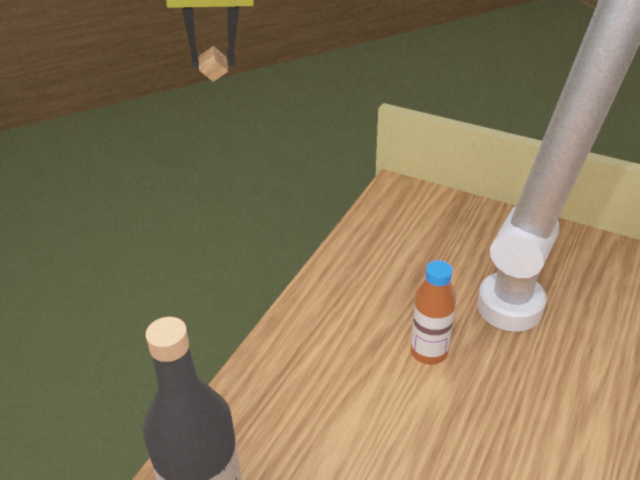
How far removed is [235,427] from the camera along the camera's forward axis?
814 mm

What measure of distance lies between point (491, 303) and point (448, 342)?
9.0 cm

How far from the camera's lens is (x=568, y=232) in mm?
1073

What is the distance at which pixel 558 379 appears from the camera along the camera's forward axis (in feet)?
2.817

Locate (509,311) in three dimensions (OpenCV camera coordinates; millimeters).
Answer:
(245, 92, 900)

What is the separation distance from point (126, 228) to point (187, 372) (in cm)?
189.4

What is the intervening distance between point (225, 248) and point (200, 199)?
291mm

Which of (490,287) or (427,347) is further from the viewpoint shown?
(490,287)

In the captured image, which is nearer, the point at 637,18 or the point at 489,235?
the point at 637,18

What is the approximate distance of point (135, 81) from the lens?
9.816 ft

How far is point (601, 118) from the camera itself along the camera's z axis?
71.8cm

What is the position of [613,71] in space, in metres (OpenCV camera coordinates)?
(0.285, -0.163, 0.676)

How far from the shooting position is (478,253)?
104.0 cm

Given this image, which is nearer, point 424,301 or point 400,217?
point 424,301

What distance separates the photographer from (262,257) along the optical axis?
2.226m

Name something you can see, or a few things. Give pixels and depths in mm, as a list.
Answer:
- bottle (186, 414): 559 mm

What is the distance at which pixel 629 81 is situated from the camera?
10.095 feet

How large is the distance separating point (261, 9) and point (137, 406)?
194.1 cm
